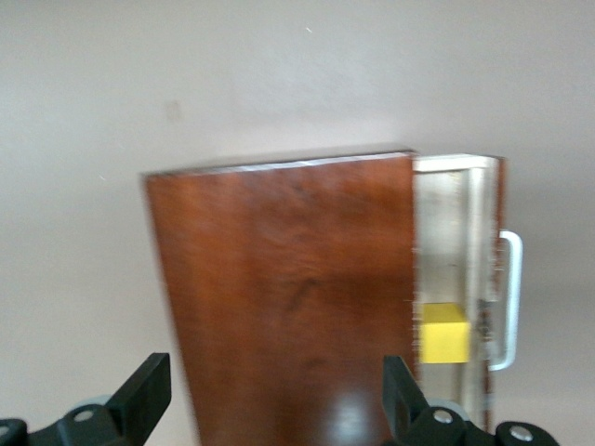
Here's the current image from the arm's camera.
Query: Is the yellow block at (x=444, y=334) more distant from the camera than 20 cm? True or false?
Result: True.
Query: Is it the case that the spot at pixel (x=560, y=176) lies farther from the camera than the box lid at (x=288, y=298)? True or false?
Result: True.
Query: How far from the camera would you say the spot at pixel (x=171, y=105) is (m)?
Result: Maybe 0.537 m.
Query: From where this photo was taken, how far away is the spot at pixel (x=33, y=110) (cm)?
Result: Depth: 57.2 cm.
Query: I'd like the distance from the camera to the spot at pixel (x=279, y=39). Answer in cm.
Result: That's 49.2 cm.
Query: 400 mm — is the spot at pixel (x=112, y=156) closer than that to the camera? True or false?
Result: False.
